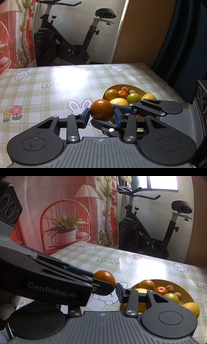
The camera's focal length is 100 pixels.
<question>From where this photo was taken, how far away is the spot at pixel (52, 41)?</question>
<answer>I'd estimate 88.4cm.</answer>
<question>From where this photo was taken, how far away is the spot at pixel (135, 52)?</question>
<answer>I'd estimate 60.9cm.</answer>
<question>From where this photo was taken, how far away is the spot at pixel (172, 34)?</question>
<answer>I'd estimate 43.9cm.</answer>
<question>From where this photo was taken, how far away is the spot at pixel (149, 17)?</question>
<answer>I'd estimate 43.2cm.</answer>
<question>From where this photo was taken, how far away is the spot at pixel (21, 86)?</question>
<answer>I'd estimate 26.1cm.</answer>
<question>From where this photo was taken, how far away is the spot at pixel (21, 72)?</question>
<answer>I'd estimate 31.4cm.</answer>
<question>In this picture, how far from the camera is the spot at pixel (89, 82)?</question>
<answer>Looks like 35.7cm.</answer>
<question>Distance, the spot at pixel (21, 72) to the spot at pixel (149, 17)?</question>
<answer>That's roughly 76.3cm.</answer>
